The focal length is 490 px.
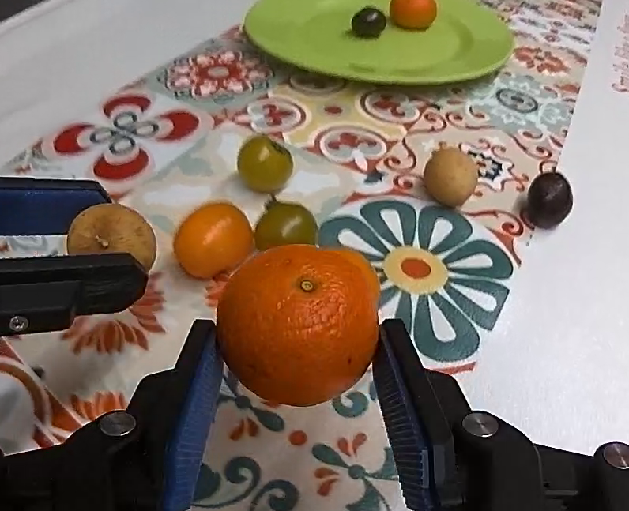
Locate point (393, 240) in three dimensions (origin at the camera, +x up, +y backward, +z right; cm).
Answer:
(0.7, -23.0, 3.8)

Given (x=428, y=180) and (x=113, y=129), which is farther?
(x=113, y=129)

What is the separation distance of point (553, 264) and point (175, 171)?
0.207 meters

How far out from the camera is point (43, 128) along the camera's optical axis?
0.296 m

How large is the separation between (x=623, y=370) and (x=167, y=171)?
25.4cm

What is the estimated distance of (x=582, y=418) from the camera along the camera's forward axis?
0.167m

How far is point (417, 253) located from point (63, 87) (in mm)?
299

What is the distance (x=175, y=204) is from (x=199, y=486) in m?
0.144

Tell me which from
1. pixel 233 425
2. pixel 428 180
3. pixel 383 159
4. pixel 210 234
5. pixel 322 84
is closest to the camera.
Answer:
pixel 233 425

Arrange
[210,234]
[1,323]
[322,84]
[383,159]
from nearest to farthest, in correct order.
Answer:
[1,323], [210,234], [383,159], [322,84]

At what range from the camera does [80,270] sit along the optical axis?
0.366 ft

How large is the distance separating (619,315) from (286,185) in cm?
18.2

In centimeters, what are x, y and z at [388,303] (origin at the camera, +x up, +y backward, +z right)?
(-2.1, -20.6, 3.1)

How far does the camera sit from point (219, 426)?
0.169 m

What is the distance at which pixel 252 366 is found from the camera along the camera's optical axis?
112 mm

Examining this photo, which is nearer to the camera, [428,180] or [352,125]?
[428,180]

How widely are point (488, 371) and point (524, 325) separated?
3.0 cm

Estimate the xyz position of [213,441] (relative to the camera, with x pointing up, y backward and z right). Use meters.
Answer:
(-0.068, -0.165, -0.036)

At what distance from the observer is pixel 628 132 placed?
0.299 m

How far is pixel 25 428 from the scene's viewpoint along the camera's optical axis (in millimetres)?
161

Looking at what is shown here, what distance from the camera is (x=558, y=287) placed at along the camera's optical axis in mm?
210

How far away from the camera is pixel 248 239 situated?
8.12 inches

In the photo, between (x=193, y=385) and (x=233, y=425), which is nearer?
(x=193, y=385)
